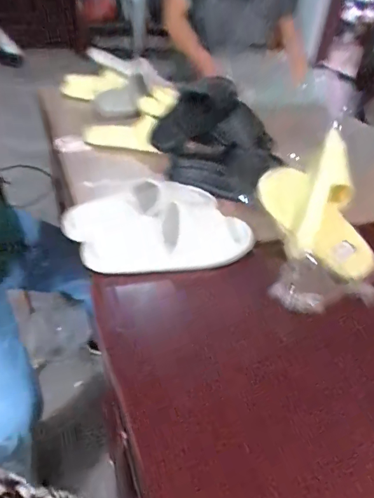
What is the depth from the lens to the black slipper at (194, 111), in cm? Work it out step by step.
Edge pixels: (156, 149), (228, 79)
Real span across the view ~ 25.0 cm
Span in pixels = sqrt((228 - 156)**2 + (149 - 79)**2) = 100 px
Focal length ~ 390 px
Distance = focal length * real span / span in pixels = 390 * 25.0 / 100 = 97.5 cm
